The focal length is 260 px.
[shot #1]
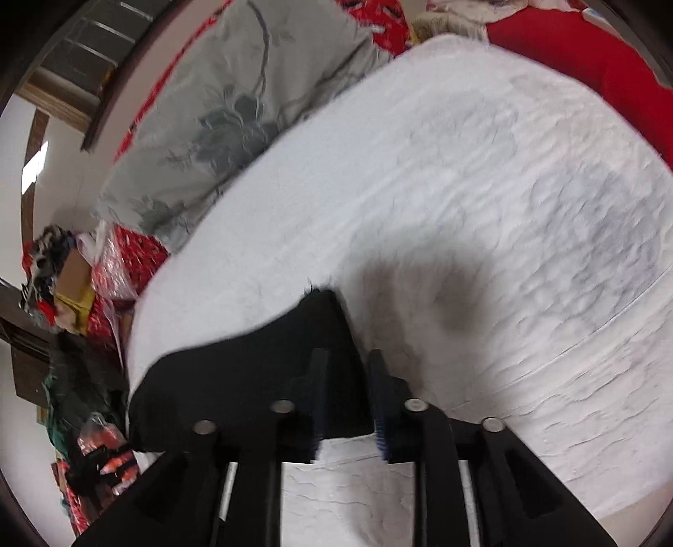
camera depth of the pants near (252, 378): 20.0 centimetres.
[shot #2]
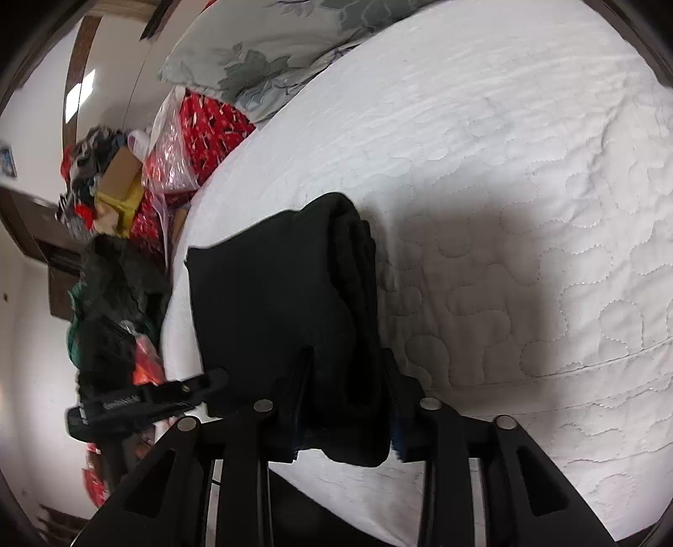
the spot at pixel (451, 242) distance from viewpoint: 11.4 centimetres.
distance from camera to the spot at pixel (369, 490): 11.6 centimetres.
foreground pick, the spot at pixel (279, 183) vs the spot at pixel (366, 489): The spot at pixel (366, 489).
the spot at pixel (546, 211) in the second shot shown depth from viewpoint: 8.3 centimetres.
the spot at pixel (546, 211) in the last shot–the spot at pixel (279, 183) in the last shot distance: 23.9 centimetres.
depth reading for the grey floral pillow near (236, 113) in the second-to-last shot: 31.0 centimetres.
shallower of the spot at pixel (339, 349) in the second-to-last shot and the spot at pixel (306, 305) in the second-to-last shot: The spot at pixel (339, 349) in the second-to-last shot.
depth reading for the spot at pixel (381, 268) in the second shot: 13.8 centimetres.
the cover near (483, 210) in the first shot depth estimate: 13.6 centimetres.
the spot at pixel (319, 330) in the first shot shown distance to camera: 17.4 centimetres.
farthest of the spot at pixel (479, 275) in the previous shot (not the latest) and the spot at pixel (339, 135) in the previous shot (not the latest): The spot at pixel (339, 135) in the previous shot (not the latest).
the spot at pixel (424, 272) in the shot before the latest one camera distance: 15.0 centimetres.
